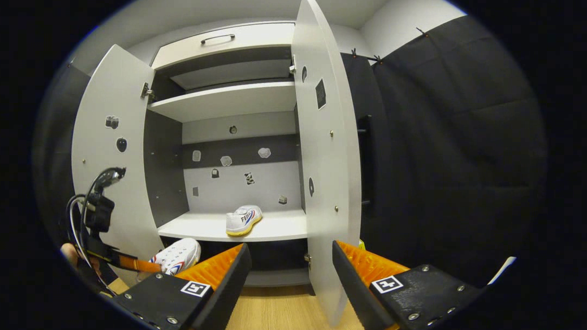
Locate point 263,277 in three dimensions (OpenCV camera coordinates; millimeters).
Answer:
(-106, 475, 515)

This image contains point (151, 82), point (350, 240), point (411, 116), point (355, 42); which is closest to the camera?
point (350, 240)

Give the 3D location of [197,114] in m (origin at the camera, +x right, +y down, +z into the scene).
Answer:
(-0.385, -0.230, 0.599)

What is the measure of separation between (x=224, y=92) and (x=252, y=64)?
0.685 ft

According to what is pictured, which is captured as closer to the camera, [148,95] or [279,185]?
[148,95]

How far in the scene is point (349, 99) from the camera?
0.167 m

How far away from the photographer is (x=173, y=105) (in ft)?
1.487

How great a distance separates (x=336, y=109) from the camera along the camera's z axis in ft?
0.585

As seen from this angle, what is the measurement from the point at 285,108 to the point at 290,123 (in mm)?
82

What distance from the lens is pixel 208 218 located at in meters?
0.585

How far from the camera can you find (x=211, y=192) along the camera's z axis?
2.282 feet

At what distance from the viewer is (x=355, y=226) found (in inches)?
6.69

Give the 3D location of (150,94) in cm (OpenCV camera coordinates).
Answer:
(-48.2, -27.2, 39.6)

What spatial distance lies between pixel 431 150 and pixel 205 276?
99.5 cm

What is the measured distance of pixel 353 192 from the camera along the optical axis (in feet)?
0.557

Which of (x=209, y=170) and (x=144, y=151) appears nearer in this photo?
(x=144, y=151)

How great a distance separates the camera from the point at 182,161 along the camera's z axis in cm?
67.2

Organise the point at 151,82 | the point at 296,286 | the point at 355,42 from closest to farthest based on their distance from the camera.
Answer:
the point at 151,82, the point at 296,286, the point at 355,42

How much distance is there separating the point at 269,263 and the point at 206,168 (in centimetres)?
52.9

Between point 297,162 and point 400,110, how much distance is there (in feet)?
2.420

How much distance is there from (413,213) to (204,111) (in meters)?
1.193

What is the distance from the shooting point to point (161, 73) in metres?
0.430

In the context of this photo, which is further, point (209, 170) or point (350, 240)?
point (209, 170)
